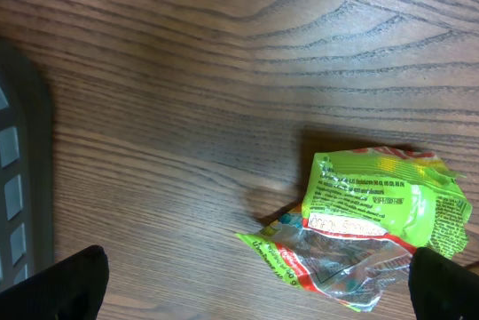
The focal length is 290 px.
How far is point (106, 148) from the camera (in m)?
0.217
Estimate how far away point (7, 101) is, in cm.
16.2
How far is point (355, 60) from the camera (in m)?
0.180
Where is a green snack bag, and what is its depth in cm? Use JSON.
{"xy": [387, 205], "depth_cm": 16.2}
